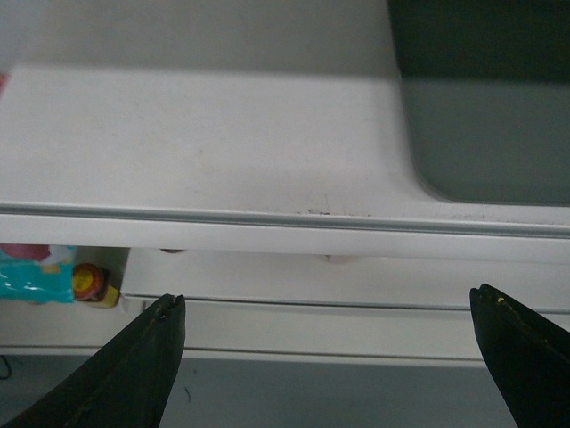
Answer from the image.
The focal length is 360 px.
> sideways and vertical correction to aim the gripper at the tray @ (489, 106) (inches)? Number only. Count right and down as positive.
(+5.8, -0.2)
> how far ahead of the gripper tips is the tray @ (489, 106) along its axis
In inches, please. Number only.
8.5
